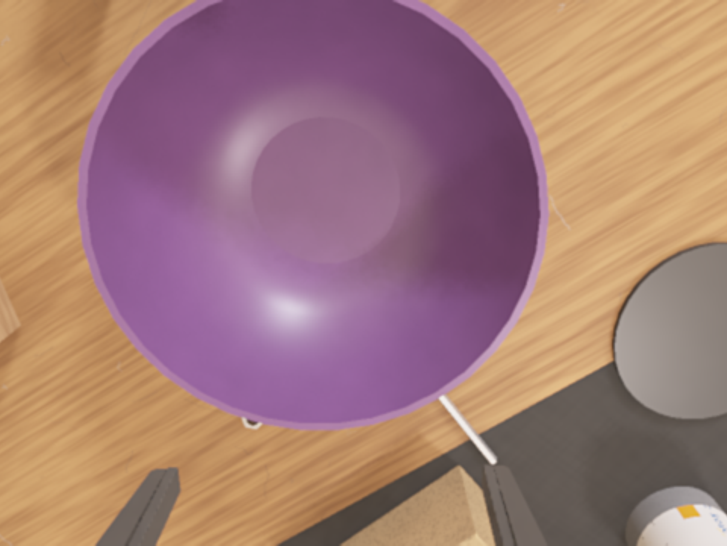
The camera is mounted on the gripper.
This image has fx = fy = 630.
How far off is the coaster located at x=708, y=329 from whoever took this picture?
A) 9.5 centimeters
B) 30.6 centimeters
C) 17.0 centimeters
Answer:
B)
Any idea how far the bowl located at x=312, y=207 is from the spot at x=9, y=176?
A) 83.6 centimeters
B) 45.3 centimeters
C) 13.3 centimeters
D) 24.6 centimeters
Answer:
C)
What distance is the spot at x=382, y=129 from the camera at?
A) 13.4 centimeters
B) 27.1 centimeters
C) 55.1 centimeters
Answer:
B)
